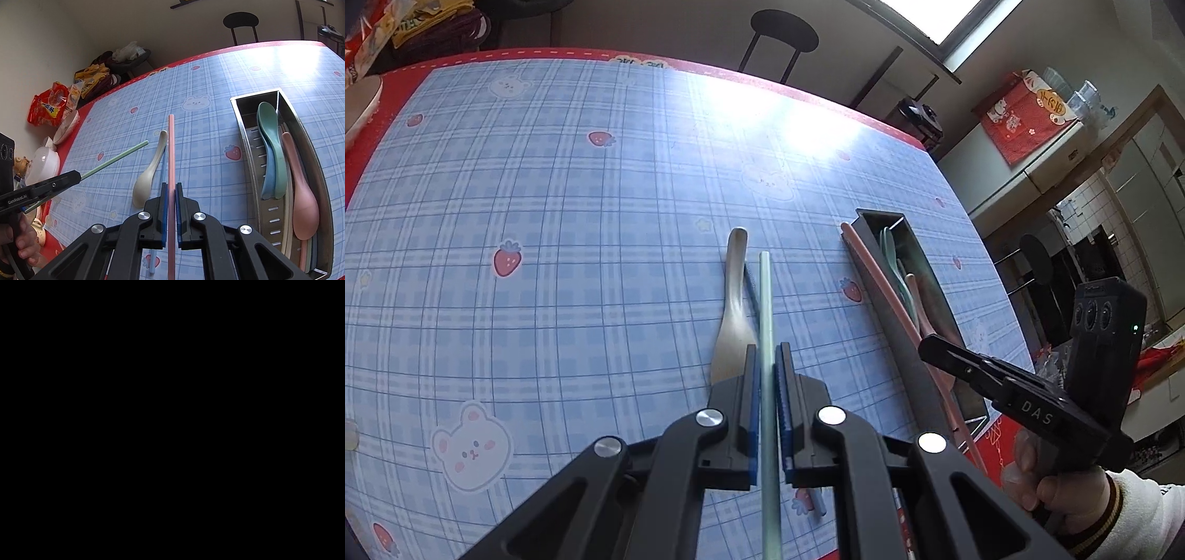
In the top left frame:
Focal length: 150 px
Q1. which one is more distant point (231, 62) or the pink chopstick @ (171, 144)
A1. point (231, 62)

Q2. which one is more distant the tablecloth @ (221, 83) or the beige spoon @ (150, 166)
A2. the tablecloth

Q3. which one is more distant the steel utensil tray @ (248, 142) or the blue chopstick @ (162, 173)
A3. the blue chopstick

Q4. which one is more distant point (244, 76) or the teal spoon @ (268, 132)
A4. point (244, 76)

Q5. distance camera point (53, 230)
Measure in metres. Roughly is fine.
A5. 0.29 metres

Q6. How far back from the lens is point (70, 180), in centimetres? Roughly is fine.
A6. 16 centimetres

